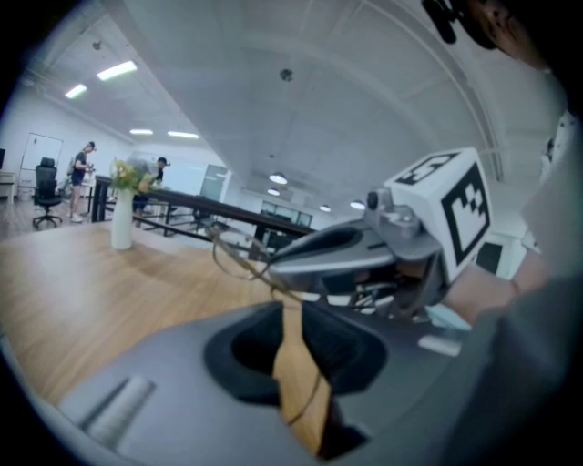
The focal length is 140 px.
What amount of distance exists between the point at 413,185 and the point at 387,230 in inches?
1.47

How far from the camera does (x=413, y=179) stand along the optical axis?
0.262 feet

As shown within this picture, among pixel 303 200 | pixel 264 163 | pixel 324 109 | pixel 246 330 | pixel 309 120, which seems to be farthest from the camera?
pixel 303 200

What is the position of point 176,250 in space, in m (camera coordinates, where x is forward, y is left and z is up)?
(0.527, 0.545, -0.085)

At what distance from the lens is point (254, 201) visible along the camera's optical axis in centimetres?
616.4

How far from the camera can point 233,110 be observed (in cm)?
211.5

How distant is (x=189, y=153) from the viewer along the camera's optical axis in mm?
3715

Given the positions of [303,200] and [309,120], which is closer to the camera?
[309,120]

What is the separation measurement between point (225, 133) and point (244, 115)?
2.117 feet

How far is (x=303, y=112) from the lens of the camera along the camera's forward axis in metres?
2.544

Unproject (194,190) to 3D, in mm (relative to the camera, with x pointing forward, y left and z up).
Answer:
(3968, 3328, 1434)

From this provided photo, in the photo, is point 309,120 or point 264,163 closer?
point 309,120

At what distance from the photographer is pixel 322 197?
245.32 inches

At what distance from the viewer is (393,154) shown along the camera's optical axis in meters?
2.922

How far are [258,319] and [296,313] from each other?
38.1cm

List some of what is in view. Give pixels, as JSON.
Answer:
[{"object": "glasses", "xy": [238, 264]}]

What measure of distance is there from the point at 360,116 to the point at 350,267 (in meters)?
3.588

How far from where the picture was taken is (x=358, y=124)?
8.066 ft
